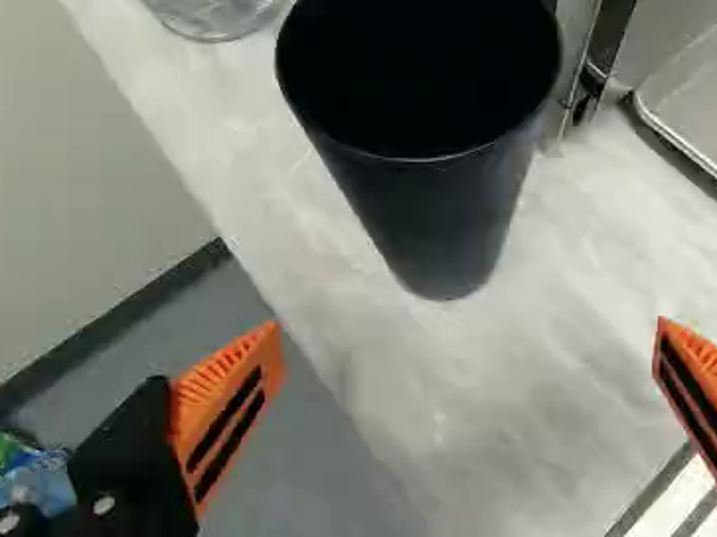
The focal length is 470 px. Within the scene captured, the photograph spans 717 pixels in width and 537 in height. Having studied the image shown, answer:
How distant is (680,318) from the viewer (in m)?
0.241

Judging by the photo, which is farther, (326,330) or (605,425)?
(326,330)

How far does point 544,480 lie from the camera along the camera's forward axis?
23.8cm

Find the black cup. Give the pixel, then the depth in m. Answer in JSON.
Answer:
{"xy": [443, 196], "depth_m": 0.143}

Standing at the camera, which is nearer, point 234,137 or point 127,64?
point 234,137

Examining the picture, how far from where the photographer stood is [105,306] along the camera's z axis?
3.961ft

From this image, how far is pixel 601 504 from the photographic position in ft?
0.745

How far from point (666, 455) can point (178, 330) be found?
1.151 meters

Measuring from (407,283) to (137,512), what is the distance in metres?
0.167

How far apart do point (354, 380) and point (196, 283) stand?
1.056 meters

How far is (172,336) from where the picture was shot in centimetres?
122.6

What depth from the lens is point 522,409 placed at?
251 mm

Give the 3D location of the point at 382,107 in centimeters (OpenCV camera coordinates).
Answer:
(1.1, -7.3, 21.0)

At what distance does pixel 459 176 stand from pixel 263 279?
0.668 ft

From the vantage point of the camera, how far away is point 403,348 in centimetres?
27.8

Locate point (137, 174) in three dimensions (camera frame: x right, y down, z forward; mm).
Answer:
(-380, -171, 923)

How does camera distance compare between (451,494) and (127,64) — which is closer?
(451,494)

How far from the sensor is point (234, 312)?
121.6 cm
